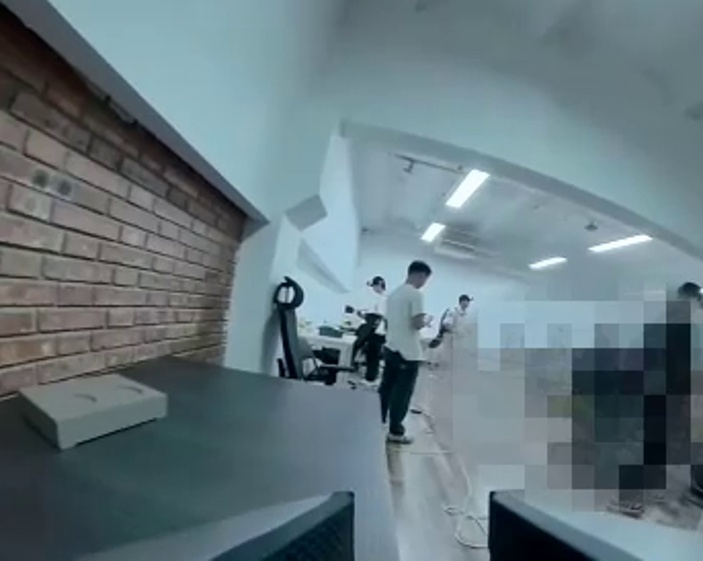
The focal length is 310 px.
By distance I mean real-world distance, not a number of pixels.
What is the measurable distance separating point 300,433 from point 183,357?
2.672 ft

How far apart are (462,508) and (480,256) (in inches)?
150.91

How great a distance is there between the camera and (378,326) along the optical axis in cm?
340.9

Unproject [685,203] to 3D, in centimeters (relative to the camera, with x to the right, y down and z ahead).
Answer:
(240.8, -74.5, 151.3)

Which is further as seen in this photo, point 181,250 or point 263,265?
point 263,265

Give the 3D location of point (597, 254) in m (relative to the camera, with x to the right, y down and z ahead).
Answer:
(3.161, -0.481, 3.299)

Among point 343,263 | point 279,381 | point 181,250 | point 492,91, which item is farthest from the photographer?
point 343,263

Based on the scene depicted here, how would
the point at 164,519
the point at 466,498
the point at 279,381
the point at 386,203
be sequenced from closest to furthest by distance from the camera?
1. the point at 164,519
2. the point at 279,381
3. the point at 466,498
4. the point at 386,203

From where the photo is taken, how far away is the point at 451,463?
75.05 inches

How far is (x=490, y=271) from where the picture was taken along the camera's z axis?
14.648ft

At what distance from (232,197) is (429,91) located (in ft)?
4.19

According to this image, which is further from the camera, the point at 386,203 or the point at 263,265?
the point at 386,203

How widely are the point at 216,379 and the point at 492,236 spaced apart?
4.42 metres

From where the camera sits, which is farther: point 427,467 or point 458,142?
point 427,467

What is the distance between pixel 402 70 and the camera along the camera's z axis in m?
1.76

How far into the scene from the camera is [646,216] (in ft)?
5.03

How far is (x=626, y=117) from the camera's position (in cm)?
161.5

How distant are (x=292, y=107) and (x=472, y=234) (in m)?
3.75

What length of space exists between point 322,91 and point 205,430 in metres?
1.84

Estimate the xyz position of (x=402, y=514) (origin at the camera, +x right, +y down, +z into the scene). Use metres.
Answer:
(0.215, 1.193, 1.278)

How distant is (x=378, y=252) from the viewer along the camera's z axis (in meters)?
5.06

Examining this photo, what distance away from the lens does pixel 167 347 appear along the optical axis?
109.3 cm

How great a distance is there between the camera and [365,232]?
5.13 m
